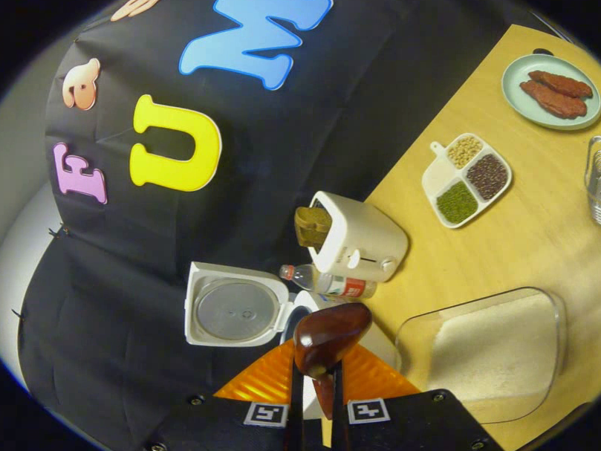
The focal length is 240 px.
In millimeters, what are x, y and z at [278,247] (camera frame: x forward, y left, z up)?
(845, 80, -87)

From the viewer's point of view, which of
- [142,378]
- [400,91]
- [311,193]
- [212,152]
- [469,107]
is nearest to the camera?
[469,107]

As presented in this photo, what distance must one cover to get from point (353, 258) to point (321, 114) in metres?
0.384

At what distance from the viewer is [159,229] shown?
2.536 ft

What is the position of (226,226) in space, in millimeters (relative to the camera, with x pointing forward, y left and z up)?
(776, 247, -4)

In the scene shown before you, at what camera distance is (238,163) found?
0.619 metres

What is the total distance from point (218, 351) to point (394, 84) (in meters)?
1.392

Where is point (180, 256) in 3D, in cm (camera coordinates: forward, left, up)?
(85.7, 48.1, -13.4)

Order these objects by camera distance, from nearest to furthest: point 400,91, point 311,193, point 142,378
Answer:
point 400,91, point 311,193, point 142,378

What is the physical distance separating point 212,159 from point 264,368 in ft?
2.046

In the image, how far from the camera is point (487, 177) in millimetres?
281

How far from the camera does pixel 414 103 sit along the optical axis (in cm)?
45.7

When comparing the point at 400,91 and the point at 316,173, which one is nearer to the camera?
the point at 400,91

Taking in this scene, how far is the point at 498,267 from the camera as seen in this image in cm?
25.0

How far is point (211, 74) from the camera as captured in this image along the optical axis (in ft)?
1.398

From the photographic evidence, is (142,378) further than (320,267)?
Yes

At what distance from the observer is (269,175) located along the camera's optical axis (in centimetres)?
64.7

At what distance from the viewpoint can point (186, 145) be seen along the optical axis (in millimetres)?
566

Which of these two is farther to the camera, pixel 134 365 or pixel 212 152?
pixel 134 365

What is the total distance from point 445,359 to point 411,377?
3.44 inches

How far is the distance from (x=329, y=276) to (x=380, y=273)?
0.101 m

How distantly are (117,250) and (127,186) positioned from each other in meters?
0.390

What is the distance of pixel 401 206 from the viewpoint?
1.626 feet
